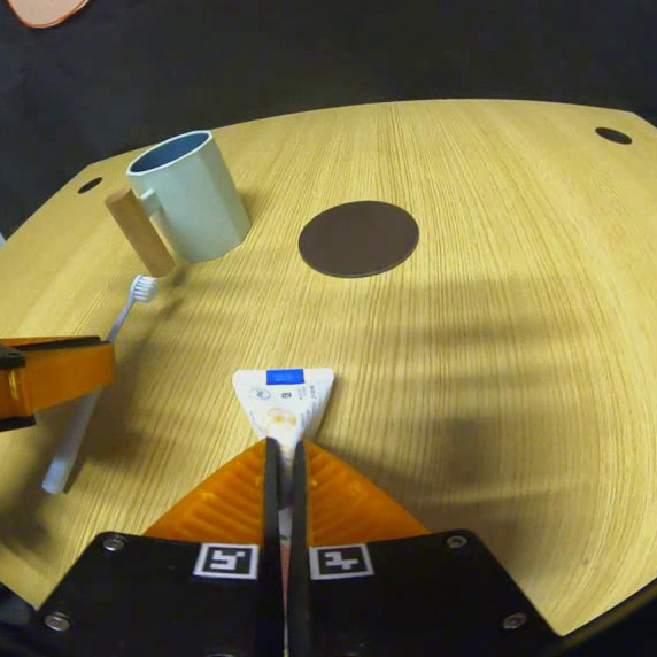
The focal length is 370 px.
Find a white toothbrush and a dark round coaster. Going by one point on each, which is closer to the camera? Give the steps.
White toothbrush: pixel (141, 290), depth: about 25.1 cm
Dark round coaster: pixel (361, 238), depth: about 27.7 cm
Depths: 25.1 < 27.7
Closer to the camera: white toothbrush
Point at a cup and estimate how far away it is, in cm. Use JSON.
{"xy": [177, 175], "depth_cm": 24.8}
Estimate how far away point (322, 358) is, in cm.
21.3
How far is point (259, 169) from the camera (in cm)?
41.3
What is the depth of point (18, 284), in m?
0.410
